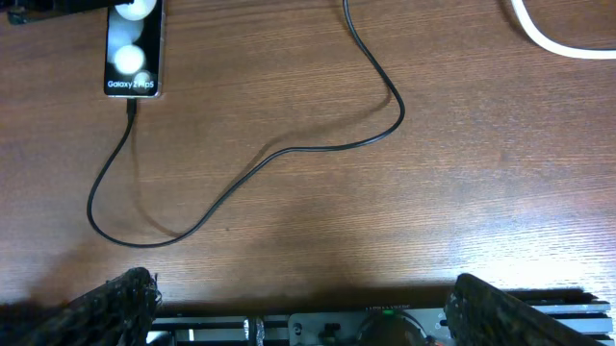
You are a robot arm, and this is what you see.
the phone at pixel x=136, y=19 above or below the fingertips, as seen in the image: above
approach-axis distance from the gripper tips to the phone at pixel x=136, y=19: 33.2 cm
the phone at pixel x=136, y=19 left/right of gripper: left
